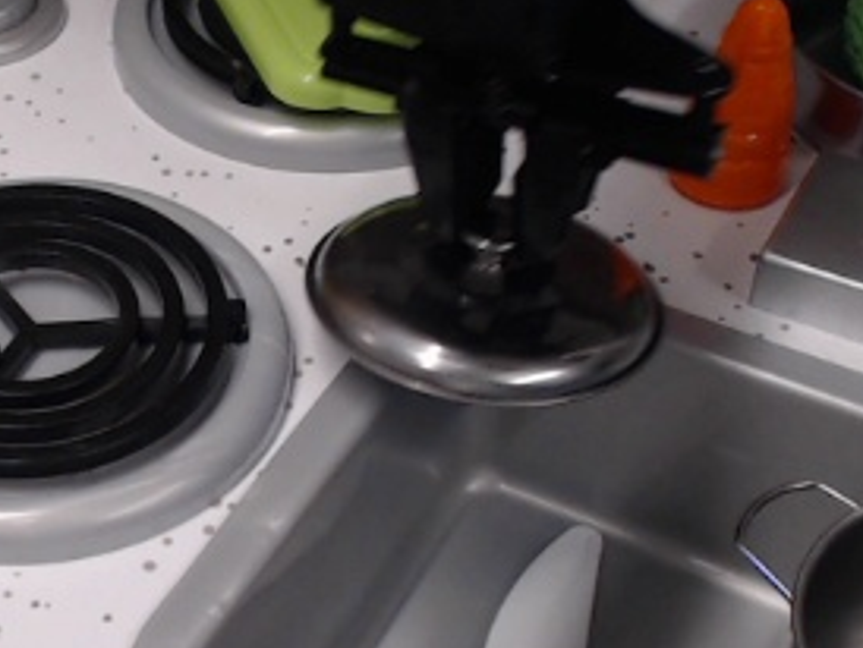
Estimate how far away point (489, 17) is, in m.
0.436
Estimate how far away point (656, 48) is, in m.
0.438
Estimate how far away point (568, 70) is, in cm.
43.7
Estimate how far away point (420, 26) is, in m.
0.451
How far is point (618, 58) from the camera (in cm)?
43.7
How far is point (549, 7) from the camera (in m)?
0.426
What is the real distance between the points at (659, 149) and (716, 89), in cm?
2.4
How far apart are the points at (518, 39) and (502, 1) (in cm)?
1.0
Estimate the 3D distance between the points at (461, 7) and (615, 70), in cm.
3.8
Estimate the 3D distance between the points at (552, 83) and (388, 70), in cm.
4.1
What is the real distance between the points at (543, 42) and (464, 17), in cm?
1.9
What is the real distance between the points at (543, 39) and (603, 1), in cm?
2.7
